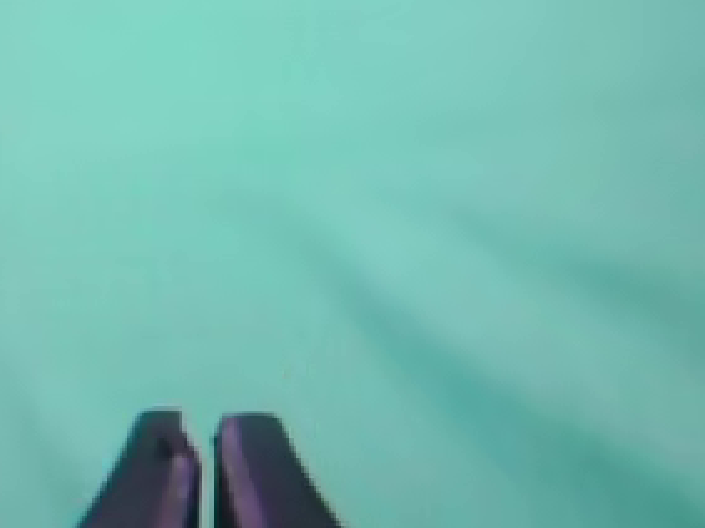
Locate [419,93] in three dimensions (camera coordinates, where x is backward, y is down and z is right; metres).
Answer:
(-0.423, -0.059, 0.023)

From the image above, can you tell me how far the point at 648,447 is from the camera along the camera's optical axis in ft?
1.197

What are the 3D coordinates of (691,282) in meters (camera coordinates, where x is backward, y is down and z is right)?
(-0.385, 0.005, 0.100)

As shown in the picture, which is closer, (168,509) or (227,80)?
(168,509)

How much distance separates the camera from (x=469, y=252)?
0.395 m

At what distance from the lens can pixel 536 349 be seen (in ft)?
1.245

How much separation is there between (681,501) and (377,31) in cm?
18.5

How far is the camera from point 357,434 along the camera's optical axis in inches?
14.64

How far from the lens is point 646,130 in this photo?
410 mm

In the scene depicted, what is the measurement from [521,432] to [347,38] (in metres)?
0.153

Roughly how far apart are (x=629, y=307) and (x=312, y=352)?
9.6 centimetres

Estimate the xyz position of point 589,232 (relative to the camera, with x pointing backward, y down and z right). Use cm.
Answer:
(-39.5, -1.0, 7.3)

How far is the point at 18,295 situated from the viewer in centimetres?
40.0

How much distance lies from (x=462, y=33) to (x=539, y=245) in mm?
87

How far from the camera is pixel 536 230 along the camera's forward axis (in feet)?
1.302

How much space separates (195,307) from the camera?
0.393 m

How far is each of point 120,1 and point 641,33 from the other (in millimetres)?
189

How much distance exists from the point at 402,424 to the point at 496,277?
0.183 ft

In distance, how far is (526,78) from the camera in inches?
16.62

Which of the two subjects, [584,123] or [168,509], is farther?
[584,123]

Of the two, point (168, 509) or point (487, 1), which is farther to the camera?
point (487, 1)
